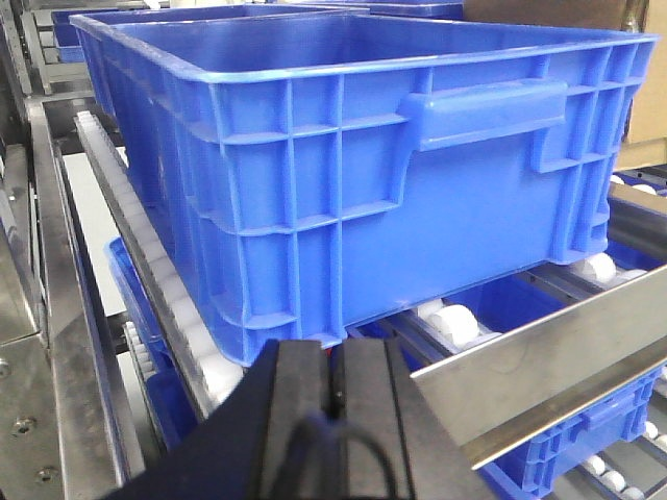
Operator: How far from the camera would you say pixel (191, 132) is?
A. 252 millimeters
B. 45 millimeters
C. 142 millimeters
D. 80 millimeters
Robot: A
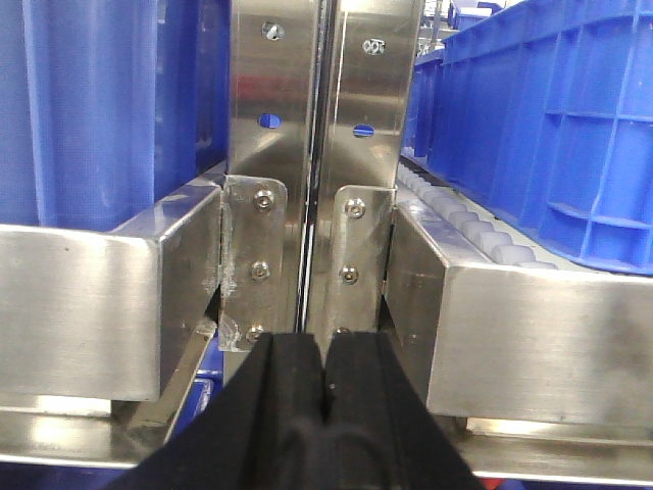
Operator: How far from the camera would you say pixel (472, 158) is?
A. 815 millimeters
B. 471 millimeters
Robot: B
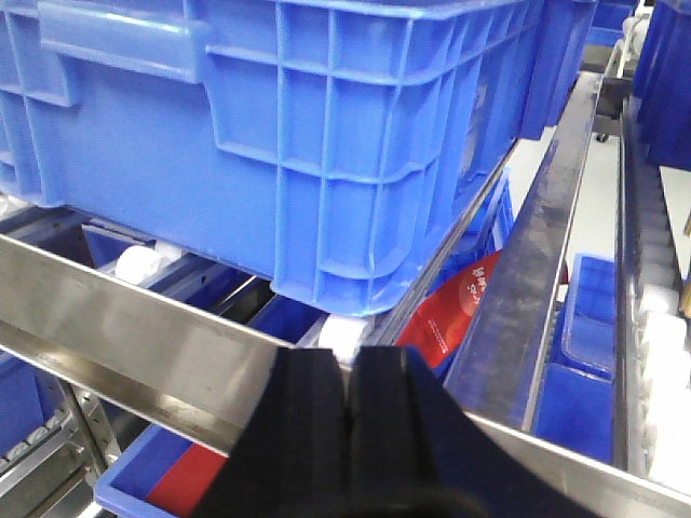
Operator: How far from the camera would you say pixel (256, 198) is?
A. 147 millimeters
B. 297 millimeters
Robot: B
